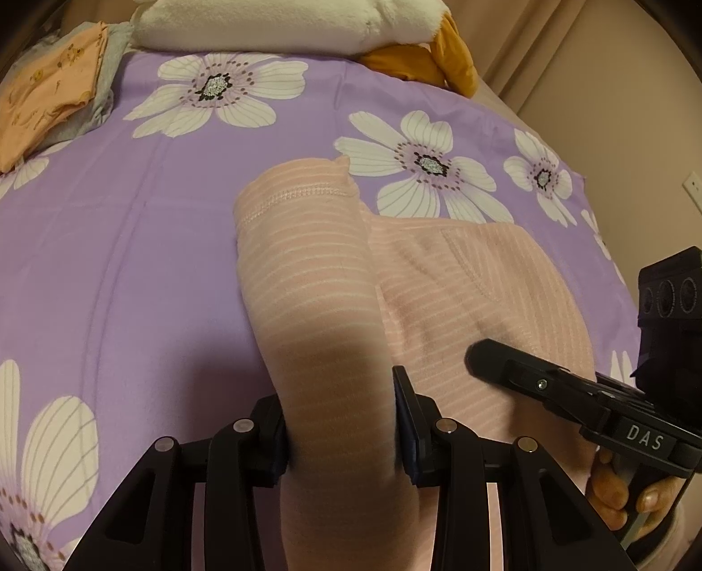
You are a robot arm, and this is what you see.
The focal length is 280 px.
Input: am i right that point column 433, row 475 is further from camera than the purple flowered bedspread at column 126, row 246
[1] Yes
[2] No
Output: 2
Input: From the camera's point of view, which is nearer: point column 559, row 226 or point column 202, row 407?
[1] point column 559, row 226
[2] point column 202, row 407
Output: 2
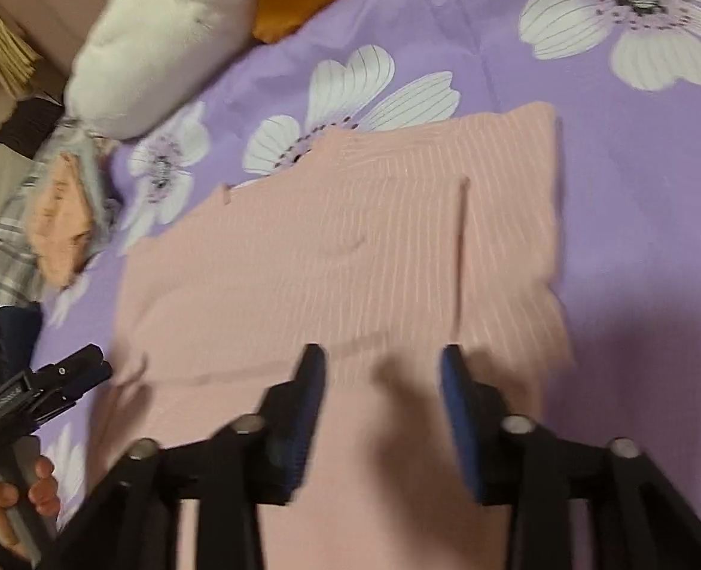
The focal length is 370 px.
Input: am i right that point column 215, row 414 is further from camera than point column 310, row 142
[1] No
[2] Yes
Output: 1
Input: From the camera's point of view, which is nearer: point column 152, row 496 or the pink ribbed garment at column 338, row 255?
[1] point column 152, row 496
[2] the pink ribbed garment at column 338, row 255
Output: 1
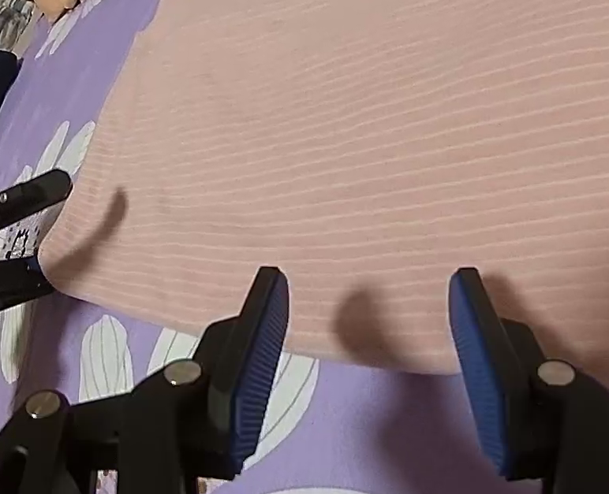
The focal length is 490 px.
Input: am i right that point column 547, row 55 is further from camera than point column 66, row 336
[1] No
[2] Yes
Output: 1
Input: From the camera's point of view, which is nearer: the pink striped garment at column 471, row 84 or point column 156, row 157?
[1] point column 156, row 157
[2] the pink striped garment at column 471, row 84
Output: 2
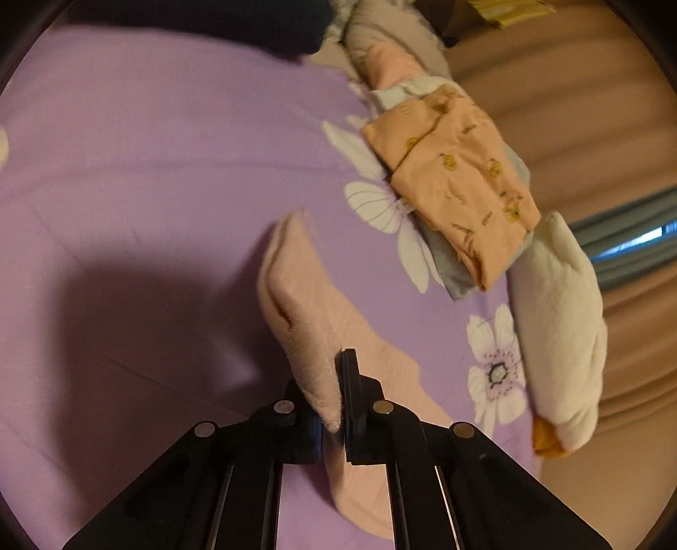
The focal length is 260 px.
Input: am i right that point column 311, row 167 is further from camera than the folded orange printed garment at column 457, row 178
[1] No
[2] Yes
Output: 1
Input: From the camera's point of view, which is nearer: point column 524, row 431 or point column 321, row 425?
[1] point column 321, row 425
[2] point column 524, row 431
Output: 1
